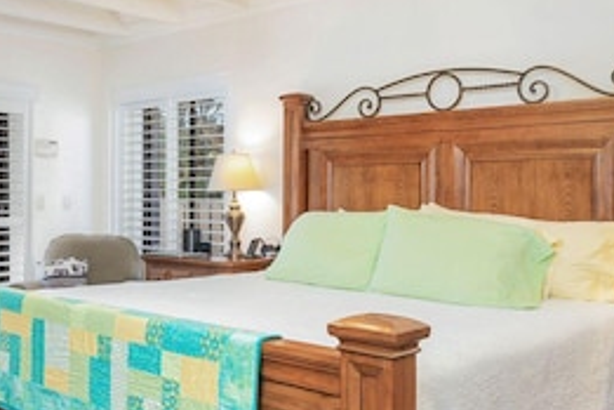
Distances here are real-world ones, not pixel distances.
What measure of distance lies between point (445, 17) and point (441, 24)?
0.04 metres

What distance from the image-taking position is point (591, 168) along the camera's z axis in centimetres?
349

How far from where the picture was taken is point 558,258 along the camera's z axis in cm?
329

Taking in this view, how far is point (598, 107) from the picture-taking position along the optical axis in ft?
11.4

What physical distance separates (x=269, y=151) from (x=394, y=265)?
181 cm

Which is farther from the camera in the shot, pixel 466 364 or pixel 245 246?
pixel 245 246

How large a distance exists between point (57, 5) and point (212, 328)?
3791 mm

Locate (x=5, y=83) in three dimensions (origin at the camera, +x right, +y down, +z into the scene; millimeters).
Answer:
(-2212, -889, 5276)

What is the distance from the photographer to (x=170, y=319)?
2.19 metres

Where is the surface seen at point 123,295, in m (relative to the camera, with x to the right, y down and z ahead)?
(-0.73, 0.36, 2.88)

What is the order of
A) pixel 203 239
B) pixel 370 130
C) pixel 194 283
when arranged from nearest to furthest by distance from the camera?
pixel 194 283, pixel 370 130, pixel 203 239

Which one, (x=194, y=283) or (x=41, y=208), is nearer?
(x=194, y=283)

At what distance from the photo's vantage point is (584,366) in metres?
2.63

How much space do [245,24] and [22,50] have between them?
1766 mm

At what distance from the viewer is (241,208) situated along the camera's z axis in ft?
15.6

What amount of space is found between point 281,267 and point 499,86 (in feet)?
4.63

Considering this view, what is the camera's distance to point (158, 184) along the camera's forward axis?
5.57 meters

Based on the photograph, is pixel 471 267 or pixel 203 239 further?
pixel 203 239

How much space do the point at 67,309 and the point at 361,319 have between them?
3.96 ft

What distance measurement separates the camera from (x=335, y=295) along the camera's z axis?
3182mm

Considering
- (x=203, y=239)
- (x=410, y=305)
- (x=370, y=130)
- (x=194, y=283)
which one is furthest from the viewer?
(x=203, y=239)

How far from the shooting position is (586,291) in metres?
3.19

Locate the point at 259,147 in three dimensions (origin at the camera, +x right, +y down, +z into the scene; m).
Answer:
(-0.32, -0.37, 4.86)
